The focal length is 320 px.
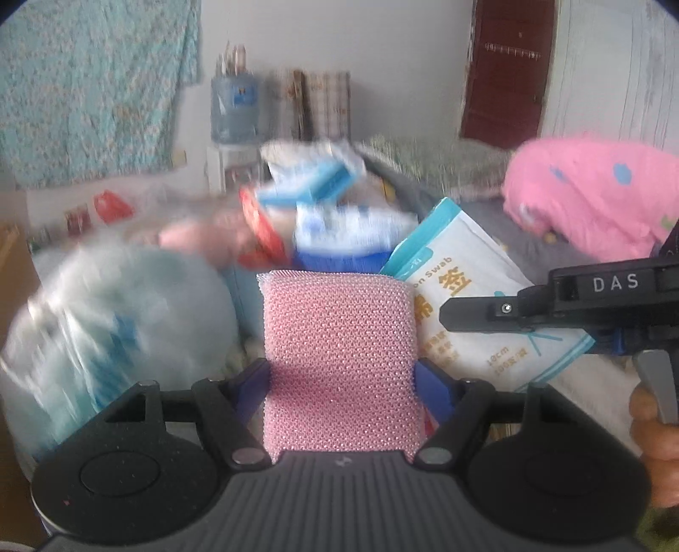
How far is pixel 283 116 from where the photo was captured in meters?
1.610

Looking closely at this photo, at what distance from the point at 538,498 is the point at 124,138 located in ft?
6.281

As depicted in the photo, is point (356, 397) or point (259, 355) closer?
point (356, 397)

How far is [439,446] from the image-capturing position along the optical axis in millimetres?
64

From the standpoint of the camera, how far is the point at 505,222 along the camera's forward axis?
0.520 metres

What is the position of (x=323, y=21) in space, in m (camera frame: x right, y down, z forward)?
(-0.118, -1.639, 1.432)

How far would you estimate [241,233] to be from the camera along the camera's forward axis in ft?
1.094

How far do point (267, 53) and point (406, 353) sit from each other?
1922 millimetres

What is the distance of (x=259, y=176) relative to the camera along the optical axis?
1648 millimetres

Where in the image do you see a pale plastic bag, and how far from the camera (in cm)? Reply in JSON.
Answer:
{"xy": [114, 323], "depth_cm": 16.4}

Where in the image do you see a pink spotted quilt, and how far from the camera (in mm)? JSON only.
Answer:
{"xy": [594, 195], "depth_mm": 485}

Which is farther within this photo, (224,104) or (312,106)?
(312,106)

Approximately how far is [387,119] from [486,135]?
3.269 feet

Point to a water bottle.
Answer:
(234, 106)

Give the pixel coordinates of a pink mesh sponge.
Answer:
(340, 353)

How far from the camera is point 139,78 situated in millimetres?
1131

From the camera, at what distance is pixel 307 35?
1446 mm

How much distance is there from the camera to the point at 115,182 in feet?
4.459

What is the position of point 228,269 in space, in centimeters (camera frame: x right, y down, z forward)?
(-11.2, -2.0, 30.0)

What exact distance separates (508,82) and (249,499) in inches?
117.43

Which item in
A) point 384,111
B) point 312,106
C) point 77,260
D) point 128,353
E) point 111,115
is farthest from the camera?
point 384,111
